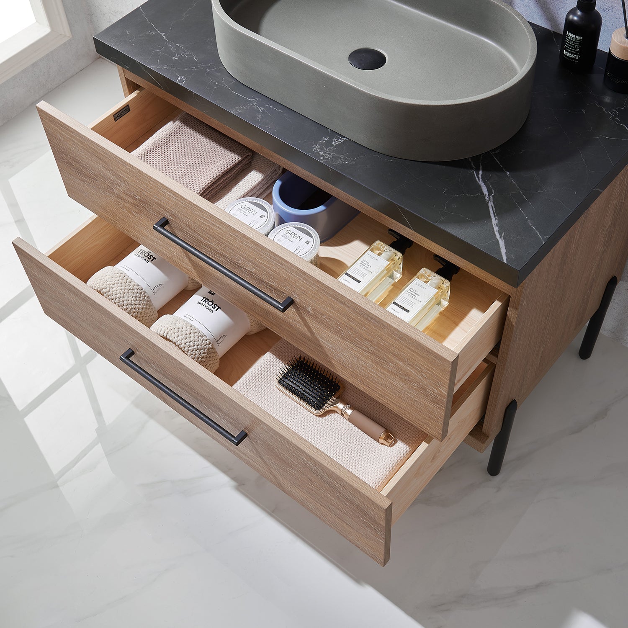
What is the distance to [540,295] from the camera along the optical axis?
1.21 m

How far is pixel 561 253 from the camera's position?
1.19 m

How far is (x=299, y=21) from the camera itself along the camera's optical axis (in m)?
1.36

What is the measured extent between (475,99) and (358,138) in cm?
19

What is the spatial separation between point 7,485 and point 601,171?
1.29 metres

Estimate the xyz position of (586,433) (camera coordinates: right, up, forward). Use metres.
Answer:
(0.57, -0.25, 1.69)

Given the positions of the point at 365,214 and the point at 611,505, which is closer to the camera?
the point at 365,214

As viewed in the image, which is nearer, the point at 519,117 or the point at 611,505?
the point at 519,117

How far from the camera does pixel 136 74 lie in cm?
138

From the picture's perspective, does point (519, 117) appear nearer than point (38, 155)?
Yes

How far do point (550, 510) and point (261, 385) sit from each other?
2.14ft

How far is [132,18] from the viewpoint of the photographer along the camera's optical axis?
143 centimetres

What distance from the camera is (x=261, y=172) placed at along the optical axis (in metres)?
1.42

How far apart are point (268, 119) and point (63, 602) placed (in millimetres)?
972

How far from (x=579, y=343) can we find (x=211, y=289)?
0.92 metres

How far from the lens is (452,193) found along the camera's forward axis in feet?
3.77

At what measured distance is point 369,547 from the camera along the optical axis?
124 cm

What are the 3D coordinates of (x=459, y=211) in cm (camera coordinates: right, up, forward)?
(20, 14, 113)

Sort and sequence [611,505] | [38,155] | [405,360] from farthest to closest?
[38,155] → [611,505] → [405,360]

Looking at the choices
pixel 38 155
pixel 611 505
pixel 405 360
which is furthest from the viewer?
pixel 38 155

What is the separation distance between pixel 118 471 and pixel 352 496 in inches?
27.5

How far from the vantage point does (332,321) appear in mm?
1116

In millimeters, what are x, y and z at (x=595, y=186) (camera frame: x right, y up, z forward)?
(398, 179, 1138)
